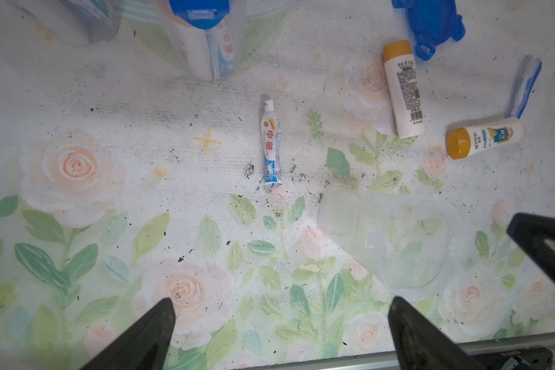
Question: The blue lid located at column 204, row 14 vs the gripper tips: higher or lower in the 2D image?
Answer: Higher.

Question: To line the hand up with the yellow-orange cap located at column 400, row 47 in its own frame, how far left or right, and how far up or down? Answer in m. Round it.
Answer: Right 0.15 meters / up 0.11 meters.

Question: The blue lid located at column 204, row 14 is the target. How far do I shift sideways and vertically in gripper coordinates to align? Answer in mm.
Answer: Left 50 millimeters / up 117 millimeters.

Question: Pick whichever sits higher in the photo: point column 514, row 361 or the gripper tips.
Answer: The gripper tips.

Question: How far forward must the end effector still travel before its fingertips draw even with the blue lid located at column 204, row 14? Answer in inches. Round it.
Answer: 4 inches.

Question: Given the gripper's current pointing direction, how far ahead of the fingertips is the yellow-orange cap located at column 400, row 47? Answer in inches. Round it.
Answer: 11 inches.

